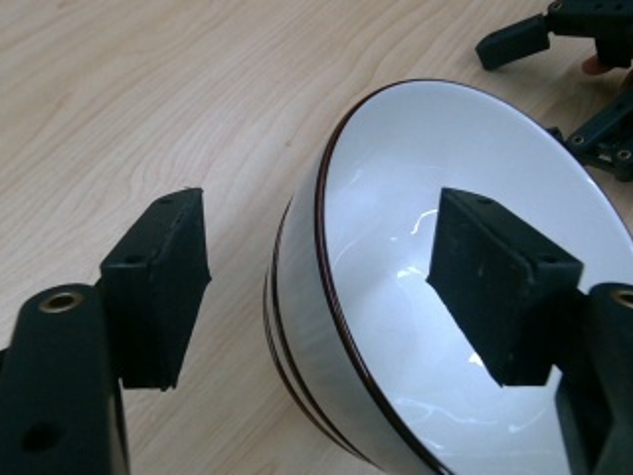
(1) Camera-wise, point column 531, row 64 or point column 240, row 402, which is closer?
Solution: Point column 240, row 402
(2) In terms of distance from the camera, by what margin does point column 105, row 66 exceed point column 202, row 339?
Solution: 5.1 cm
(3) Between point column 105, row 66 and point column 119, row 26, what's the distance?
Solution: 3.3 cm
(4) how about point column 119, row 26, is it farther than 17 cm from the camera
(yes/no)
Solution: Yes
